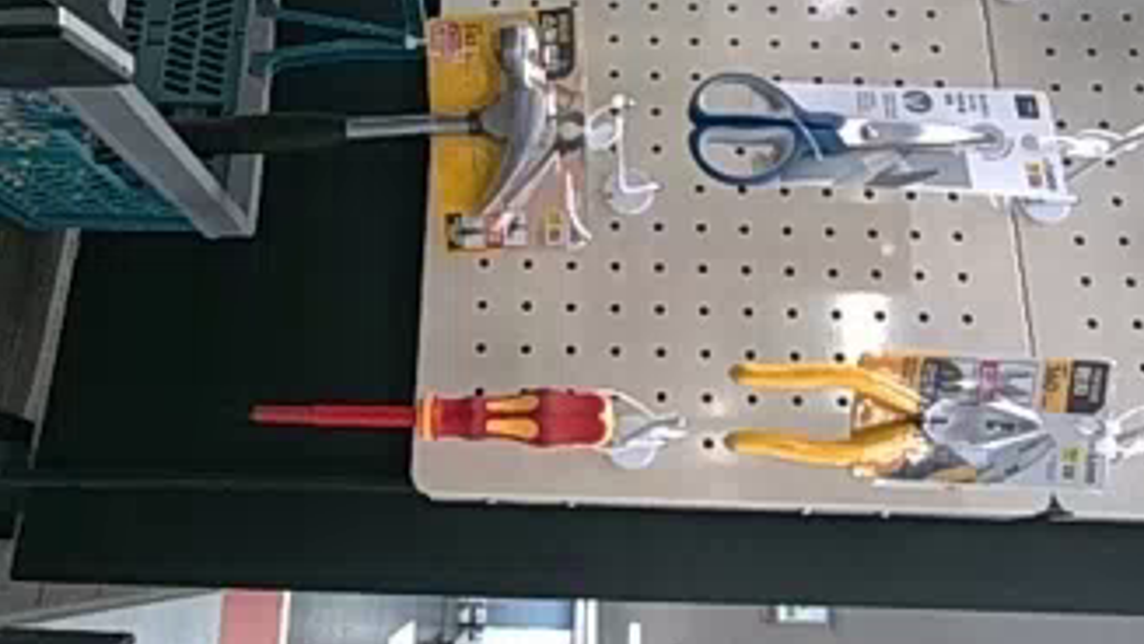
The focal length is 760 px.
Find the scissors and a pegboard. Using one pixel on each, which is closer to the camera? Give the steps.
Scissors: pixel (757, 134), depth ≈ 44.2 cm
Pegboard: pixel (778, 278), depth ≈ 50.5 cm
Depths: 44.2 < 50.5
Answer: scissors
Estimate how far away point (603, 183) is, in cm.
52.0
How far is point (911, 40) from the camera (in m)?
0.55
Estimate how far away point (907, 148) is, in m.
0.43
